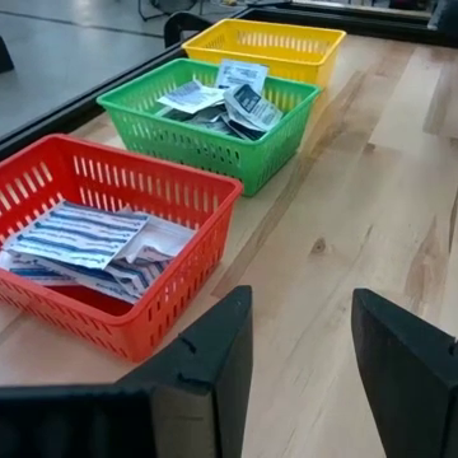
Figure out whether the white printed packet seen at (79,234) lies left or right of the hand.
Left
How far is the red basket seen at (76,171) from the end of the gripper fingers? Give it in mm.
241 millimetres
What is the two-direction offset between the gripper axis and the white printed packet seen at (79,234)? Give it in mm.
123 millimetres left / 29 millimetres down
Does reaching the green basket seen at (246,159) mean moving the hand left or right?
Left
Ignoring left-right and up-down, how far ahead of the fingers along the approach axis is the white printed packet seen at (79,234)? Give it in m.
0.132 metres
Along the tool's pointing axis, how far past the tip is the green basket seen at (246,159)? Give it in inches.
8.1 inches
